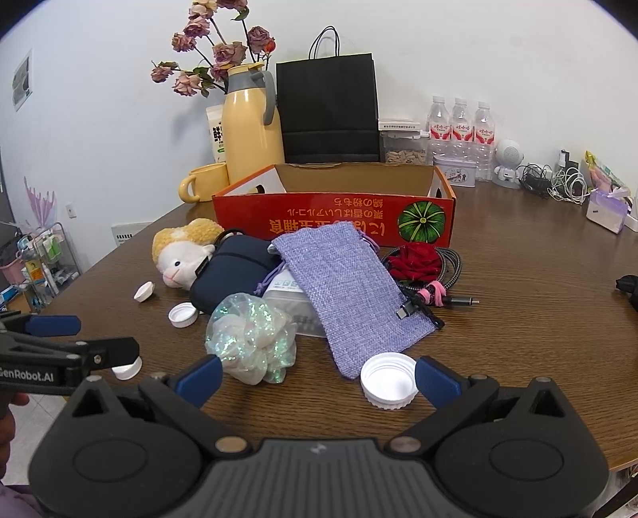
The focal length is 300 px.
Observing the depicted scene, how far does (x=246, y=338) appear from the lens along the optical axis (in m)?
0.18

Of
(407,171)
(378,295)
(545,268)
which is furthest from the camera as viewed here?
(407,171)

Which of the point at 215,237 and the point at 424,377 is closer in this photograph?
the point at 424,377

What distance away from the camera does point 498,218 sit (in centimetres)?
45.6

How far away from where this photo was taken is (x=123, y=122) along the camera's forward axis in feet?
2.86

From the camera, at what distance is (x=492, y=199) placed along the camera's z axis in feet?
1.83

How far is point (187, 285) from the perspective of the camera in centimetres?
29.4

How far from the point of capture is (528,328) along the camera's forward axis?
227 millimetres

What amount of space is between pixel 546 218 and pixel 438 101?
414 millimetres

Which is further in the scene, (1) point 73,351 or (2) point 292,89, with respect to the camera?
(2) point 292,89

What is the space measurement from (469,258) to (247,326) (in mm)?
292

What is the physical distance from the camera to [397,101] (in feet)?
2.23

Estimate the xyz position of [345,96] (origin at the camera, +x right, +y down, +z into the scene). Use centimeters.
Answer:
(6.2, -46.5, 61.3)

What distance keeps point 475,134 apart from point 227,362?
0.79m

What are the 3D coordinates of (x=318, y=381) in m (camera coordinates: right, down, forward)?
(-0.001, 0.069, 0.208)

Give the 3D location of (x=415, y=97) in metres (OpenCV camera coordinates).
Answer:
(0.262, -0.519, 0.660)

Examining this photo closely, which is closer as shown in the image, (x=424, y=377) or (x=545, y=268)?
(x=424, y=377)

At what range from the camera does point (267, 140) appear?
598 mm

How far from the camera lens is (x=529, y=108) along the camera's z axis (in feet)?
1.86

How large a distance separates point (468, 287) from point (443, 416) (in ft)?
0.85

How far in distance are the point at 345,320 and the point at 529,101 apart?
865mm

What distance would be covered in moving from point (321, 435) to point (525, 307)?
0.775 ft

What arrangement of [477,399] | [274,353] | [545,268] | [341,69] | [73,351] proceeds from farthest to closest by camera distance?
[341,69], [545,268], [274,353], [73,351], [477,399]
